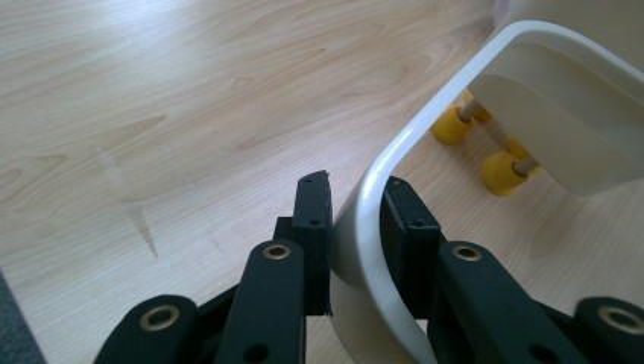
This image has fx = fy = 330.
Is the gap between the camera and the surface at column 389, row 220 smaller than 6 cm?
Nope.
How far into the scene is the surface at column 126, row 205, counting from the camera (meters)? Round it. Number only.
0.22
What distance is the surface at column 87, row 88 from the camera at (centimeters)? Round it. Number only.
25
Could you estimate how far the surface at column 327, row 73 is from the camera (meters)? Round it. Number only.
0.33
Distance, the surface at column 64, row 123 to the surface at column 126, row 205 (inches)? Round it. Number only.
3
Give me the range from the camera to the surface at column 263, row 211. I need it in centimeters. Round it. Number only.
25
